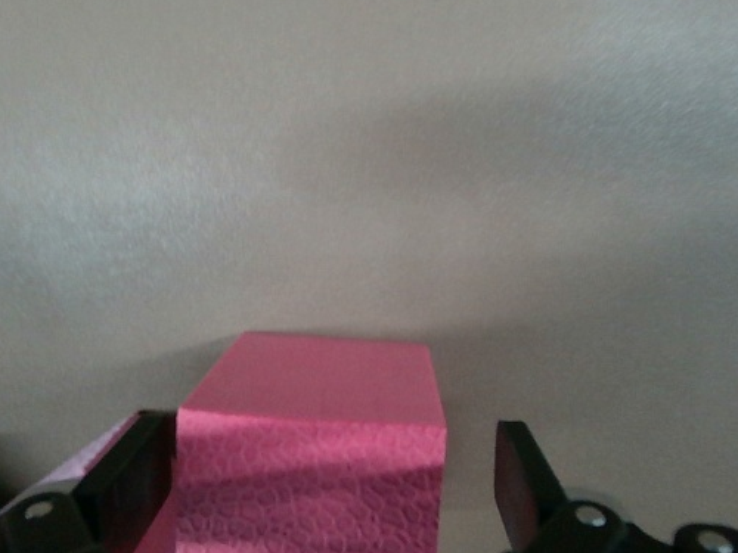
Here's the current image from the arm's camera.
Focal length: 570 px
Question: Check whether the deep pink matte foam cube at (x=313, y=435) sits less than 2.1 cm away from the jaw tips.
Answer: no

